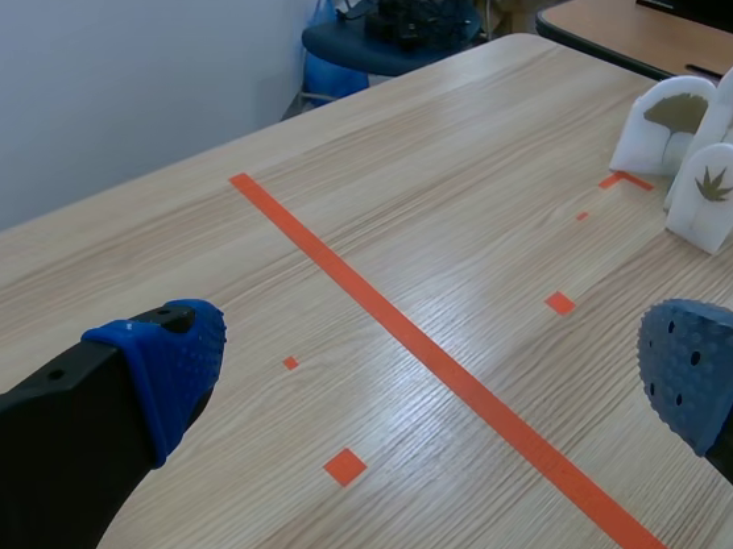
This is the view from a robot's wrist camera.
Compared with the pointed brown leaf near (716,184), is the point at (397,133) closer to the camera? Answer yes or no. no
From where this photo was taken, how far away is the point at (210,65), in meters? 1.512 meters
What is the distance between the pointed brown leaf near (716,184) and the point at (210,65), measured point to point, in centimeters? 140.8 centimeters
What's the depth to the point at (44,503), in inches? 2.8 inches
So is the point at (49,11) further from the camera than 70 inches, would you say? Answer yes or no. no
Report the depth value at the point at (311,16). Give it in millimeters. 1913 millimeters
